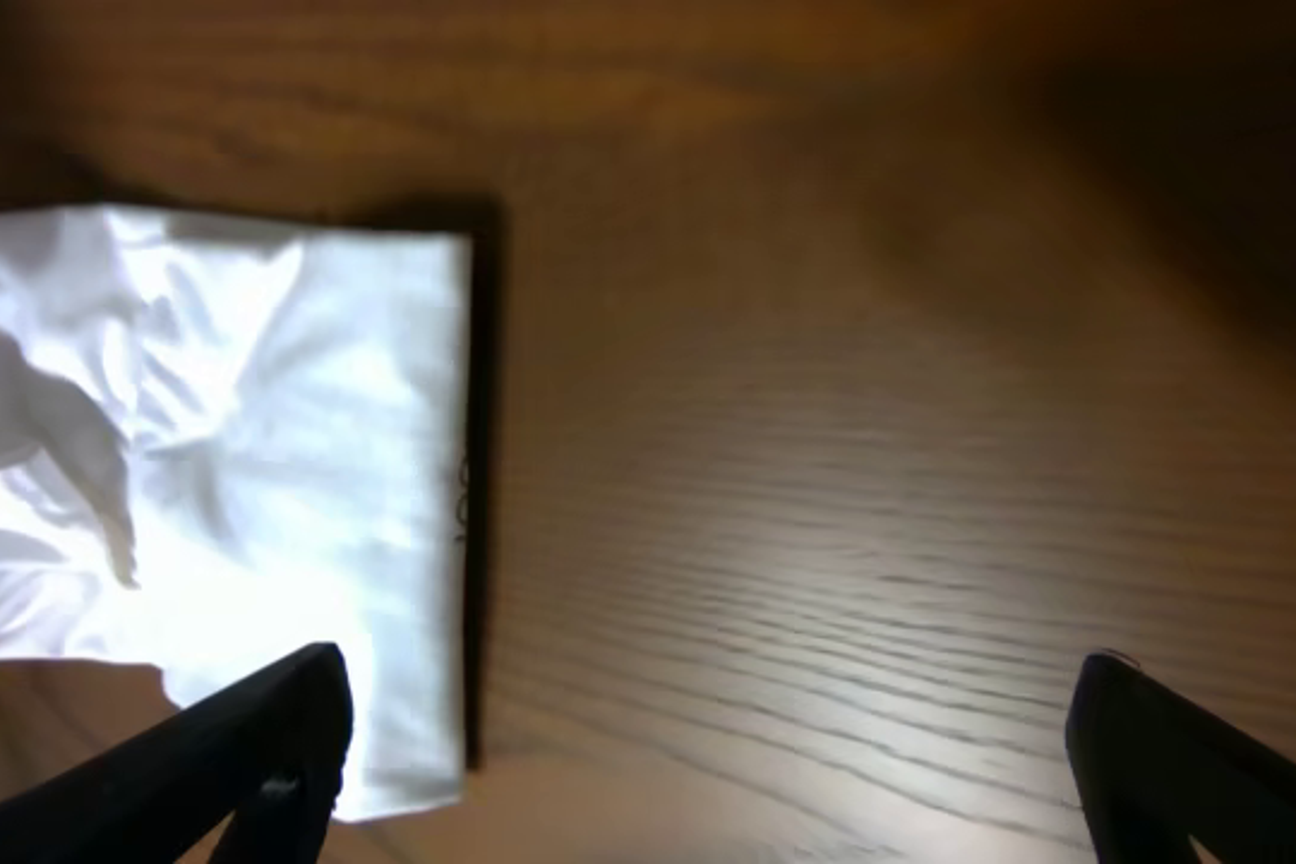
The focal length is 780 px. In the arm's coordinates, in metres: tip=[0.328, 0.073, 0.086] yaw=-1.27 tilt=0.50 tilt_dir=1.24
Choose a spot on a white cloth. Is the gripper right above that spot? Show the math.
White cloth: pixel (207, 361)
Where the gripper would land: (876, 526)
Gap right in the image ≈ -0.206 m
Gap up in the image ≈ 0.034 m
Image right, in the arm's axes = (cos(yaw), sin(yaw)) = (cos(-1.27), sin(-1.27)) = (0.296, -0.955)
Image up, in the arm's axes = (-sin(yaw), cos(yaw)) = (0.955, 0.296)
Move = gap right × image right + gap up × image up = -0.206 × (0.296, -0.955) + 0.034 × (0.955, 0.296) = (-0.029, 0.207) m
New position = tip + move = (0.328, 0.073) + (-0.029, 0.207) = (0.299, 0.280) m
Length of the move = √((-0.029)² + 0.207²) = 0.209 m
Lined up (within 0.02 m)? 0.209 ≥ 0.02, so no
